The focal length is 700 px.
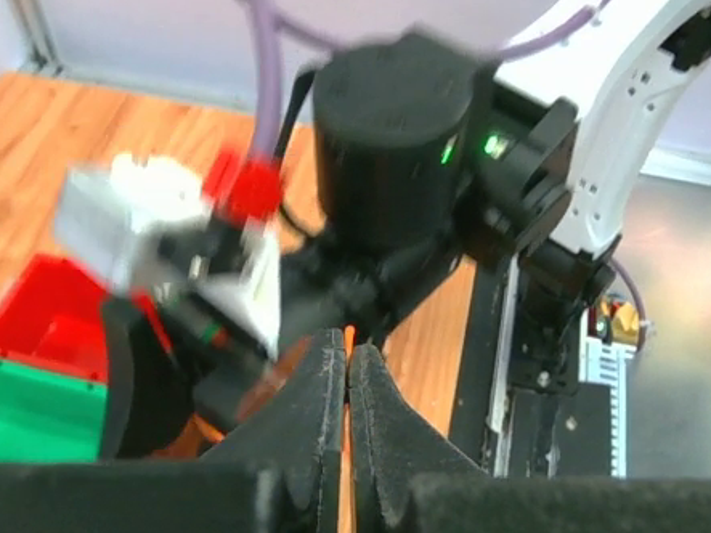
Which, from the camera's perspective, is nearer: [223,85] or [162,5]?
[162,5]

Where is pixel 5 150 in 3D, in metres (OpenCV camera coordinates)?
(-0.452, -0.150, 0.886)

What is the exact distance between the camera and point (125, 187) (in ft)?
0.655

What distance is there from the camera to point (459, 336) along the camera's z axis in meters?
0.740

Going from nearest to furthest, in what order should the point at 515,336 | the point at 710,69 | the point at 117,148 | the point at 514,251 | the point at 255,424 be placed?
the point at 255,424, the point at 514,251, the point at 515,336, the point at 710,69, the point at 117,148

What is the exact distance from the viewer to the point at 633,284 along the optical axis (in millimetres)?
747

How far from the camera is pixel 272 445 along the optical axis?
0.086 metres

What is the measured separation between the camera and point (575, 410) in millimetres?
685

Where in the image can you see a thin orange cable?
(347, 337)

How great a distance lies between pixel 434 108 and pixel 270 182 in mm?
67

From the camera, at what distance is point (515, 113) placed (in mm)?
340

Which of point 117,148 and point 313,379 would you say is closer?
point 313,379

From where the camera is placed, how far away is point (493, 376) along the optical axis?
0.713 meters

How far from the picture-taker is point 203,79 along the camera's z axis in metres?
1.025

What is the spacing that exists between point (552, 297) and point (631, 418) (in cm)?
14.1

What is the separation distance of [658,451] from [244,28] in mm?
723

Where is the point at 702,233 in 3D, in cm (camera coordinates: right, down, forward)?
(42.0, -4.0, 84.0)

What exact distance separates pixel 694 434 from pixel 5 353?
25.66 inches
